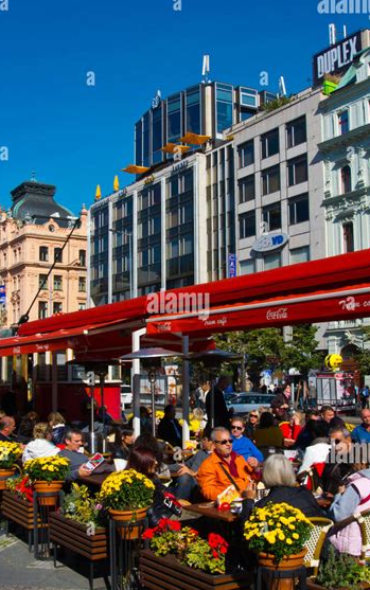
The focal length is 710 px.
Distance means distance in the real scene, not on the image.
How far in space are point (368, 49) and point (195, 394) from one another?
27.0m

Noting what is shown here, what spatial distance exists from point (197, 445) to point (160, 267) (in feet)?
178

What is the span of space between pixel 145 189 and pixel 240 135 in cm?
1586

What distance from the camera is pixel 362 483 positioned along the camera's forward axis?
5.69 m

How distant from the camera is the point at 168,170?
217 feet

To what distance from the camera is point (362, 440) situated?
10.7 m

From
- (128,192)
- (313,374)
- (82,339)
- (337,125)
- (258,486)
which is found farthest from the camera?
(128,192)

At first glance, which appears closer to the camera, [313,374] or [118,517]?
[118,517]

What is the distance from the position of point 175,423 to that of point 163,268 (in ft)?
170

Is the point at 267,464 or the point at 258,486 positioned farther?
the point at 258,486

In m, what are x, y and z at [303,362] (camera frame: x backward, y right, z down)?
(-41.86, 7.01, 4.01)

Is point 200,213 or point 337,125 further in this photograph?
point 200,213

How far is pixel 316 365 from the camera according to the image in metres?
42.0

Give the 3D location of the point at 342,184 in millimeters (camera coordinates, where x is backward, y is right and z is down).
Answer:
(-45449, 9989, -6956)

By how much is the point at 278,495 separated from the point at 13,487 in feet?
15.4

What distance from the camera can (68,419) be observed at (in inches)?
723

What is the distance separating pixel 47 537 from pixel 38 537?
25 centimetres

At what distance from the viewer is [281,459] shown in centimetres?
544

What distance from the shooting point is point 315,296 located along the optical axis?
800 cm

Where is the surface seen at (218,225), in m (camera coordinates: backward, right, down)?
(-58.36, 2.76, -5.69)

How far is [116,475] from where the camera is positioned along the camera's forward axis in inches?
249

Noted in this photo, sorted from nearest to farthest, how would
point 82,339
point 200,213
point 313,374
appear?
point 82,339 < point 313,374 < point 200,213

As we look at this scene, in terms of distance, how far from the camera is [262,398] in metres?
32.9
